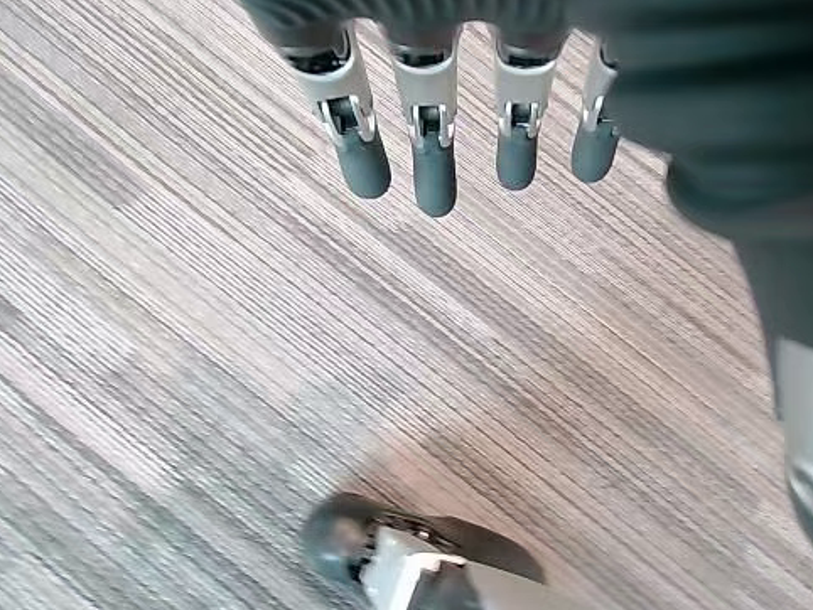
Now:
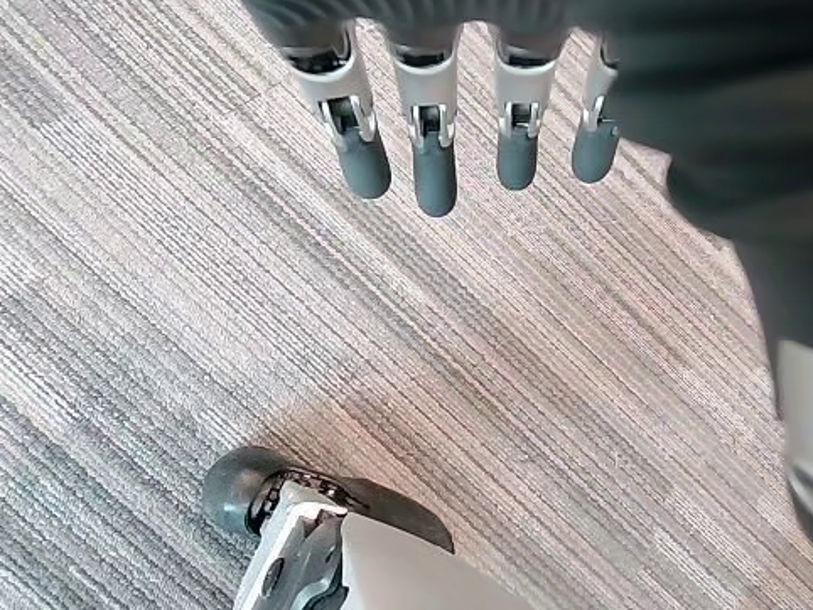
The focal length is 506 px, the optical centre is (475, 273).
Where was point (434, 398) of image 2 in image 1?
[509, 430]
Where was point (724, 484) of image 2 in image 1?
out of view
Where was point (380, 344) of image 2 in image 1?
[451, 381]
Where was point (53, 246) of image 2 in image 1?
[145, 319]
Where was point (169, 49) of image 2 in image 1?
[230, 121]
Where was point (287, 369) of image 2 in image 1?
[367, 414]
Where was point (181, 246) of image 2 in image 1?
[260, 306]
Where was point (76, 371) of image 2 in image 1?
[176, 435]
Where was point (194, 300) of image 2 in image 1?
[276, 356]
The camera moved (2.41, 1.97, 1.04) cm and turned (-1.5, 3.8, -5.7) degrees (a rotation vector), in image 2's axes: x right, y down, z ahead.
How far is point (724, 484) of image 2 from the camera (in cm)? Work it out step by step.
Same point in image 1: out of view, so can't triangulate
Estimated depth ≈ 50.4 cm
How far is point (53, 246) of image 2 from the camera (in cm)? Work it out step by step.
Same point in image 1: (145, 319)
Lens distortion: small
Without the rotation = (145, 319) rotated by (1.5, -3.8, 5.7) degrees = (93, 271)
Parallax in x = 93 - 53 = 40 px
Pixels from centre = 93 - 475 = -382 px
Depth = (focal length · move right - pixels from centre · move ahead) / parallax = (506 · 2.41 - (-382) · 1.04) / 40 = (1219.46 - (-397.28)) / 40 = 1616.74 / 40 = 40.4 cm
